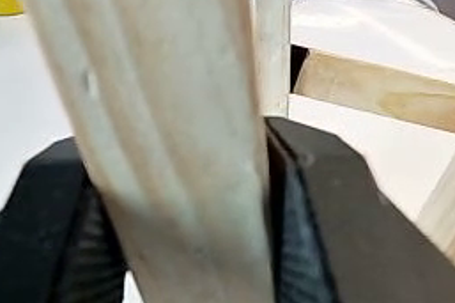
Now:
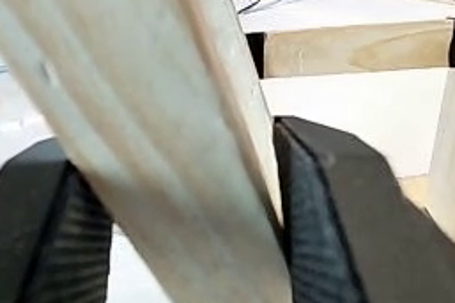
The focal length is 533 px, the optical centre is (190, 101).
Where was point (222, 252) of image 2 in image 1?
moved
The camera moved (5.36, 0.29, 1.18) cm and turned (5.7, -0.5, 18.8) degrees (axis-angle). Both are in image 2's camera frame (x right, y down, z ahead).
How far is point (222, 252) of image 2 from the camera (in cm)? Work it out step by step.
Same point in image 1: it moved, so can't triangulate
Depth by eye ~ 8.4 cm
